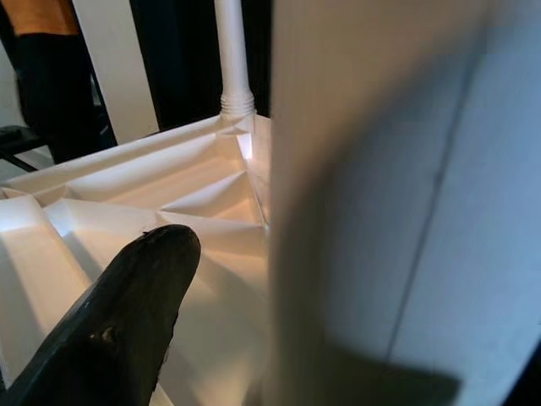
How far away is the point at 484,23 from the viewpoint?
0.08 meters

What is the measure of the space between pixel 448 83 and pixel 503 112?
0.01 metres

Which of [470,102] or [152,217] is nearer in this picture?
[470,102]

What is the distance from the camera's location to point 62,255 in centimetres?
25.5

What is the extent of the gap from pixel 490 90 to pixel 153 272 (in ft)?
0.29

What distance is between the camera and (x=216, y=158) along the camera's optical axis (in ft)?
1.38

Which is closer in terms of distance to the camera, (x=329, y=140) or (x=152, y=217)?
(x=329, y=140)

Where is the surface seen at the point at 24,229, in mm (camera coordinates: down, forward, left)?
(25, 287, 210)

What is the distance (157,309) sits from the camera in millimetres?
72

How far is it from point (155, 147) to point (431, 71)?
1.176 ft

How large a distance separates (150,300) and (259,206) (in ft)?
0.79

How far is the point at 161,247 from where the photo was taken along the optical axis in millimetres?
81

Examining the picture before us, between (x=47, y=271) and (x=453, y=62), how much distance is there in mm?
272

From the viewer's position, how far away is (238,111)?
0.46 meters

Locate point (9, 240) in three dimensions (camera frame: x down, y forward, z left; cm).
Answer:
(3.3, 27.5, 21.3)

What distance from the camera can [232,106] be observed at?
18.05 inches

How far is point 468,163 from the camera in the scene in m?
0.08

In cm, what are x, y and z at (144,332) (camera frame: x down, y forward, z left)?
(2.6, 6.6, 2.5)

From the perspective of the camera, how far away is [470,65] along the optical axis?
0.08 meters

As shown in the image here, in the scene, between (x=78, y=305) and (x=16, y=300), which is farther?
(x=16, y=300)
